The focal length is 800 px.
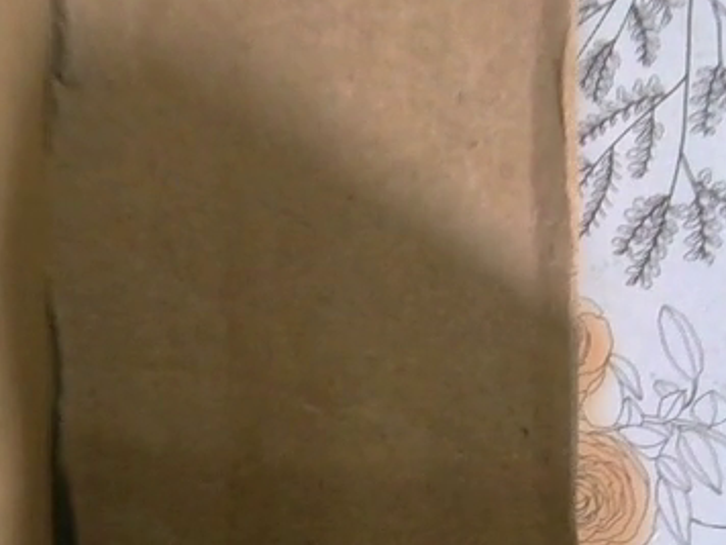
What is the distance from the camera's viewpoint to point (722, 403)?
0.211 metres

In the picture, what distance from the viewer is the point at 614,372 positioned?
21.9cm

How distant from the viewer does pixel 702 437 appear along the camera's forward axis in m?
0.211

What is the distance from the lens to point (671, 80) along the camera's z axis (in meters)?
0.224

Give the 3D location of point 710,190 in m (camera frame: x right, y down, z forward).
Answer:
(0.092, -0.022, 0.218)

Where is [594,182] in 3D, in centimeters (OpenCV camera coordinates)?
(6.4, -2.5, 22.6)

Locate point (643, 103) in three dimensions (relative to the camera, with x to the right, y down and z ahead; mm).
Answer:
(77, -46, 225)

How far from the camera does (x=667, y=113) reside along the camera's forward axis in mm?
223

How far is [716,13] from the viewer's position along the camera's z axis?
0.223 metres

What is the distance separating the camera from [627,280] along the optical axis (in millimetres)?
221

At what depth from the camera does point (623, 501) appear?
0.214 m

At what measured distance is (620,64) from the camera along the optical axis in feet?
0.747
